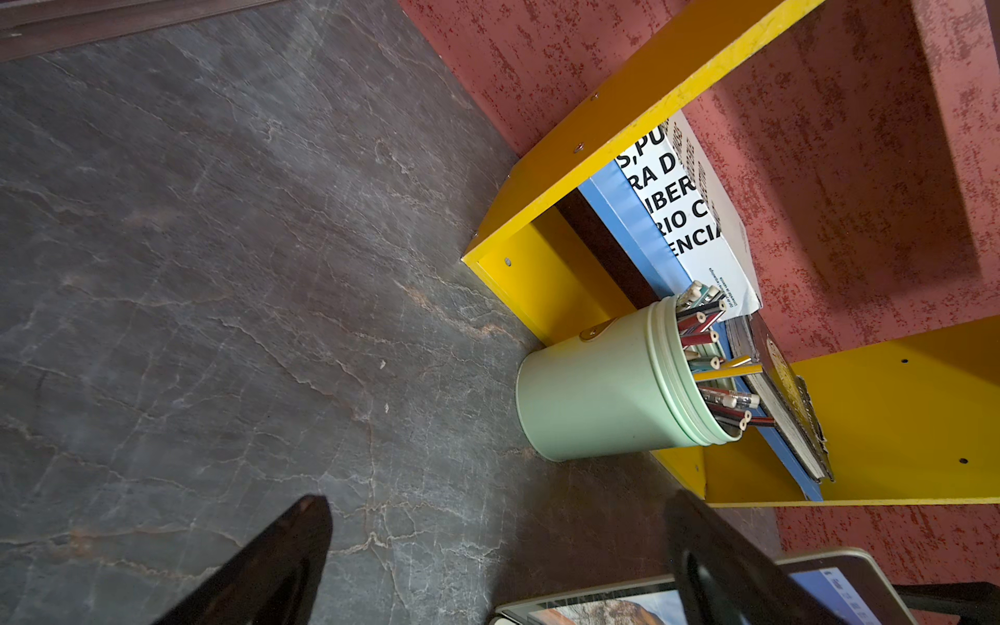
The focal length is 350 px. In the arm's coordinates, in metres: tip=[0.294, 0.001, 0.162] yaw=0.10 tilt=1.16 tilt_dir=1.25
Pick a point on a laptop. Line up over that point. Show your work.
Laptop: at (841, 576)
Where the gripper would land: (305, 518)
Gap right in the picture: about 0.134 m
Gap up in the picture: about -0.019 m
Picture right, in the arm's axes = (cos(yaw), sin(yaw)) = (cos(0.10), sin(0.10)) = (0.995, 0.100)
Picture up, in the arm's axes = (-sin(yaw), cos(yaw)) = (-0.100, 0.995)
Move = gap right * picture right + gap up * picture up = 0.134 * (0.995, 0.100) + (-0.019) * (-0.100, 0.995) = (0.135, -0.006) m
Target = tip + move = (0.294, 0.001) + (0.135, -0.006) = (0.429, -0.005) m
Distance to move = sqrt(0.135^2 + (-0.006)^2) = 0.135 m
Already lined up (within 0.02 m)? 0.135 >= 0.02, so no
